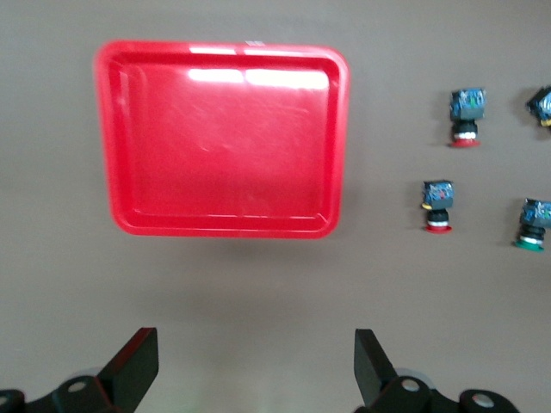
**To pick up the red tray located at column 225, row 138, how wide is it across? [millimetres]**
332 mm

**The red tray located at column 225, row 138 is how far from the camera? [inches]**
18.9 in

